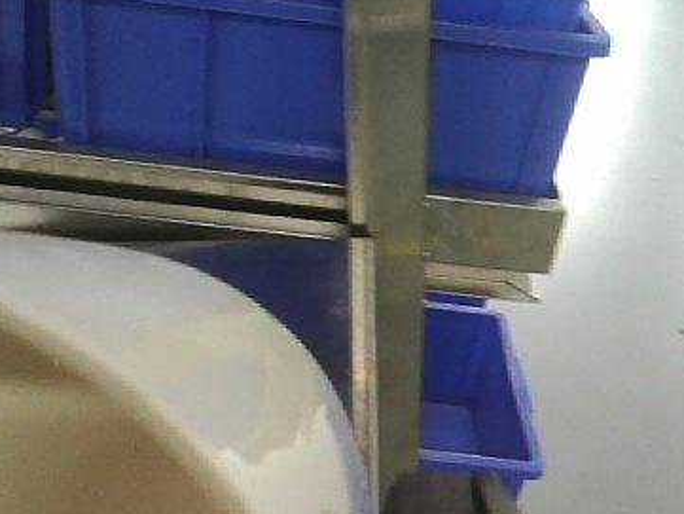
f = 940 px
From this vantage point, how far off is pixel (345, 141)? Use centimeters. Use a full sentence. The estimated depth of pixel (345, 141) from the camera is 72.5 cm.
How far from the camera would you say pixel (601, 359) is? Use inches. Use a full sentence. In this image, the depth of pixel (601, 359) is roughly 71.8 in.
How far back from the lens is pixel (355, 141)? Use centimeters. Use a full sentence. The camera sees pixel (355, 141) at a depth of 71.5 cm.
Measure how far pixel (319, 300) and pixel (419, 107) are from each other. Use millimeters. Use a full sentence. Going straight from pixel (319, 300) to pixel (419, 107) covers 160 mm.
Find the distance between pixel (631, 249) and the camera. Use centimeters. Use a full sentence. The depth of pixel (631, 249) is 219.2 cm.
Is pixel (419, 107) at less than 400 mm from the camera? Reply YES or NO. NO
